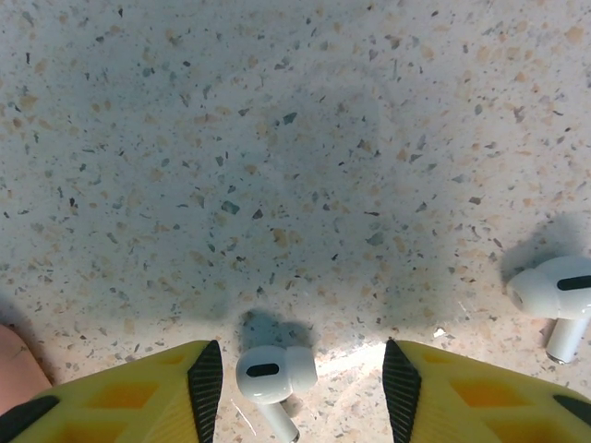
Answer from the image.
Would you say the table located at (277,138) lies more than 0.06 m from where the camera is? yep
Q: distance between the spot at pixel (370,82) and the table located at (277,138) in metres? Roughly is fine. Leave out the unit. 0.03
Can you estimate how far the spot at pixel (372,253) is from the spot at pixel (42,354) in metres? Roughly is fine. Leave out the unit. 0.11
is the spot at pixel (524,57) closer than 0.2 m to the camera yep
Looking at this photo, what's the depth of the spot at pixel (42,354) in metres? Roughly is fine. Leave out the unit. 0.11
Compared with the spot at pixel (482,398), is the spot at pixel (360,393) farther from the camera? yep
